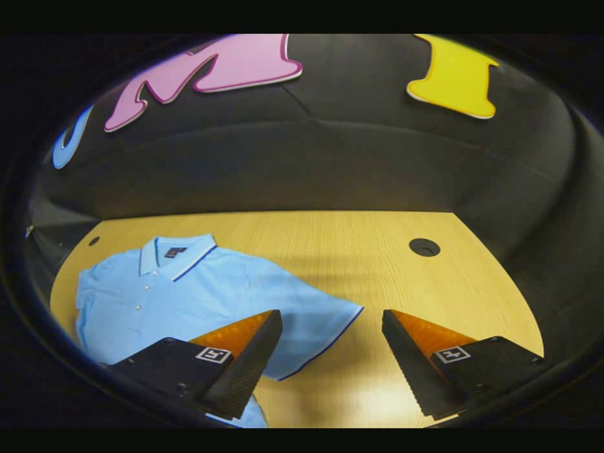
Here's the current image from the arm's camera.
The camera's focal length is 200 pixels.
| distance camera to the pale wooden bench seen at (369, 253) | 0.284m |
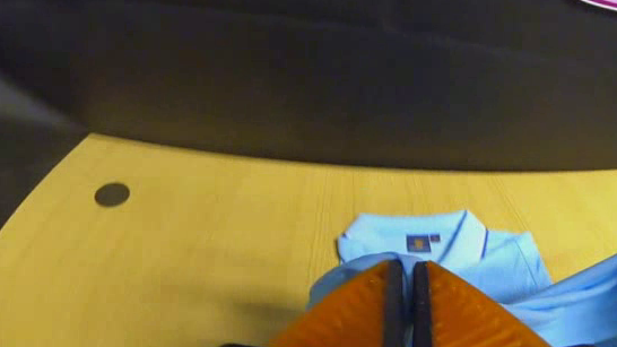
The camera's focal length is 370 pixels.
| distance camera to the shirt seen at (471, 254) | 0.389m |
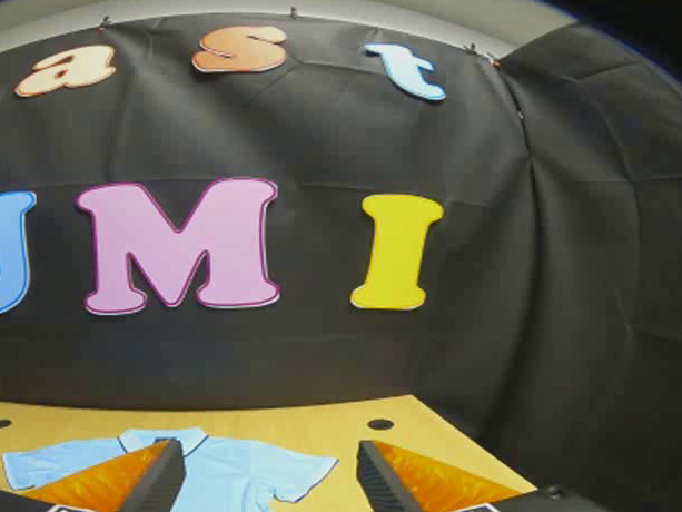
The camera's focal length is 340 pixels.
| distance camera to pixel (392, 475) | 0.097m |
